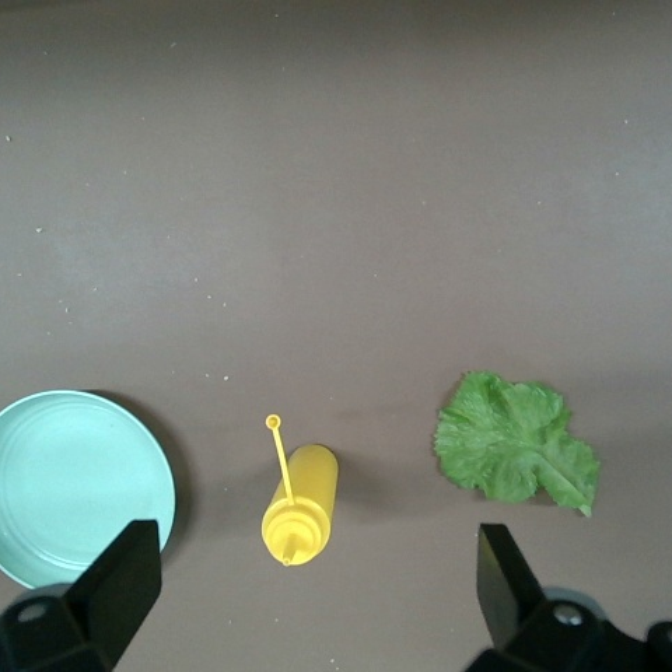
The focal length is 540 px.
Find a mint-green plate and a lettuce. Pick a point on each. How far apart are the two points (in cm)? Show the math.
Mint-green plate: at (66, 468), depth ≈ 51.7 cm
Lettuce: at (504, 444), depth ≈ 49.1 cm
Offset in the image plane ≈ 41.4 cm
Depth offset = 51.7 − 49.1 = 2.6 cm
Total distance = √(offset in the image plane² + depth offset²) = √(41.4² + 2.6²) = 41.5 cm
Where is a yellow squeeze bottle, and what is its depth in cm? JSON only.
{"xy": [296, 528], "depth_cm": 35.9}
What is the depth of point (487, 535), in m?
0.139
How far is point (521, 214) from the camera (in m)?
0.486
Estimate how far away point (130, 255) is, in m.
0.503
